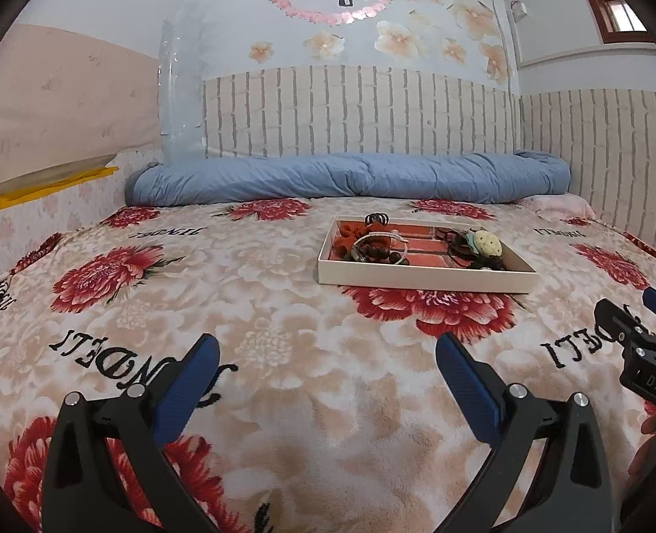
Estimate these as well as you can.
[request] So how far away from us is the spot at 411,348 in this picture?
[A] 15.1 centimeters
[B] 59.9 centimeters
[C] 23.9 centimeters
[D] 37.8 centimeters
[reply] C
[request] I'd like the distance from the camera to the spot at 476,425.
[A] 11.4 centimeters
[B] 6.6 centimeters
[reply] B
[request] What's the distance to the spot at 231,250 from the camera position?
[A] 75.3 centimeters
[B] 200.1 centimeters
[C] 46.2 centimeters
[D] 122.7 centimeters
[reply] C
